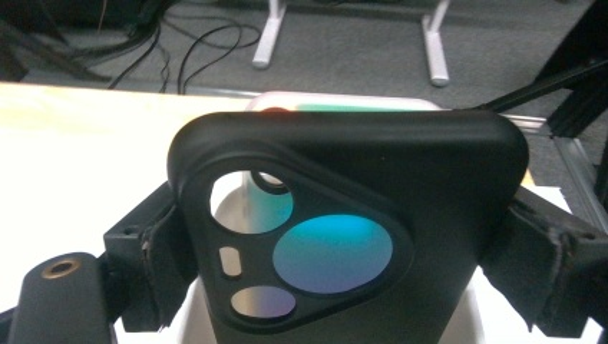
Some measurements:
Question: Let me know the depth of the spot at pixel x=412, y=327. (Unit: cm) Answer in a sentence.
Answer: The spot at pixel x=412, y=327 appears at a camera distance of 9.5 centimetres.

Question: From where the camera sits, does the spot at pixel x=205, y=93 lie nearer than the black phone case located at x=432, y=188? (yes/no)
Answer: no

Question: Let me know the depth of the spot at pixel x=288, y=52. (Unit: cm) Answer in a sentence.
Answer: Along the camera's viewing axis, the spot at pixel x=288, y=52 is 140.0 centimetres out.

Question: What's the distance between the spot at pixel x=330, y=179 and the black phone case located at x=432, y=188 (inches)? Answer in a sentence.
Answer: The segment joining the spot at pixel x=330, y=179 and the black phone case located at x=432, y=188 has a length of 0.9 inches.

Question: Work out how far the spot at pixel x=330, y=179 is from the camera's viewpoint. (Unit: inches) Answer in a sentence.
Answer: From where the picture was taken, the spot at pixel x=330, y=179 is about 2.6 inches away.

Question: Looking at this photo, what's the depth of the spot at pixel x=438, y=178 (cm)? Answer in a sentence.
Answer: The distance from the camera to the spot at pixel x=438, y=178 is 6.7 centimetres.

